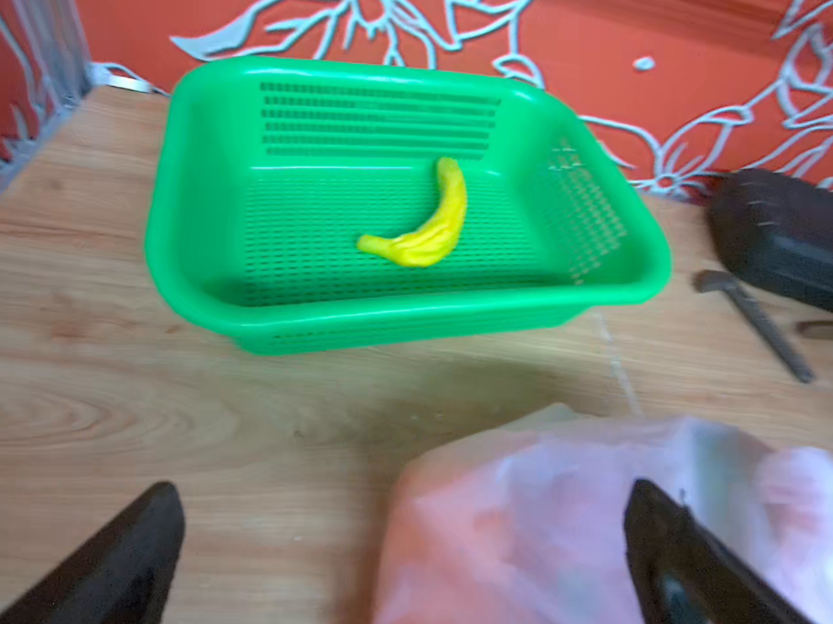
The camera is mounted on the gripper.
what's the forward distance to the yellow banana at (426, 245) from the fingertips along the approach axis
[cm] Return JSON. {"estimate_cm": 29.0}
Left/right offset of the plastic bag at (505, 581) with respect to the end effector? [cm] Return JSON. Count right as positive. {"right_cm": 4.7}
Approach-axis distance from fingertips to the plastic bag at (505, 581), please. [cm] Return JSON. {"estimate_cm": 4.8}
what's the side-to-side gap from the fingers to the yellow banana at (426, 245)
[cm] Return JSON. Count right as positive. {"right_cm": 2.9}
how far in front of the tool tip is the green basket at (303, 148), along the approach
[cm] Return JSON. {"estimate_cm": 38.5}
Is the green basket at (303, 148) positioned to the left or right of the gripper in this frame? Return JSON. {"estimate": "left"}
